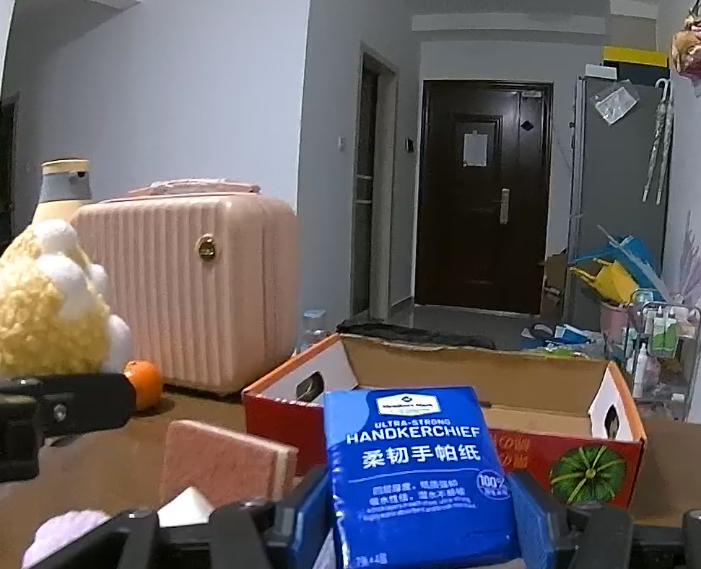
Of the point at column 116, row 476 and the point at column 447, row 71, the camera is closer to the point at column 116, row 476.
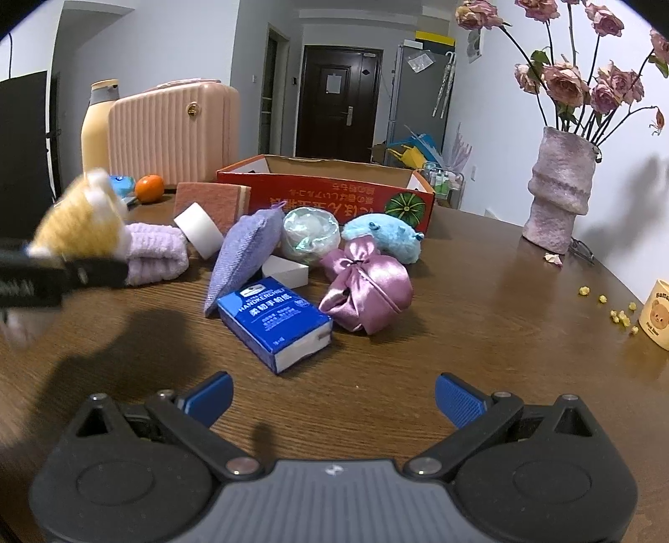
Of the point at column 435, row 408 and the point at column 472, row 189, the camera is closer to the point at column 435, row 408.
